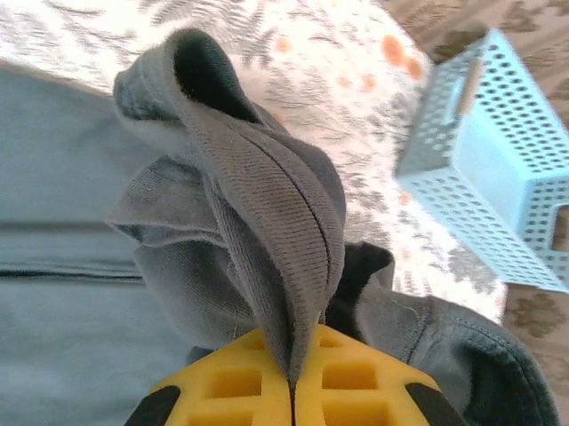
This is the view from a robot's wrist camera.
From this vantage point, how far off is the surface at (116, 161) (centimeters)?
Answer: 24.0
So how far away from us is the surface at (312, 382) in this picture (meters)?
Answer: 0.065
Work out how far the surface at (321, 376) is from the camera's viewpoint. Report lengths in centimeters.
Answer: 6.7
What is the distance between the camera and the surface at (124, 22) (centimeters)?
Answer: 26.1
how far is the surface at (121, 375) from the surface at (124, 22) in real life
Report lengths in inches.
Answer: 10.2
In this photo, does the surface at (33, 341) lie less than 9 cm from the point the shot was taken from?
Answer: no
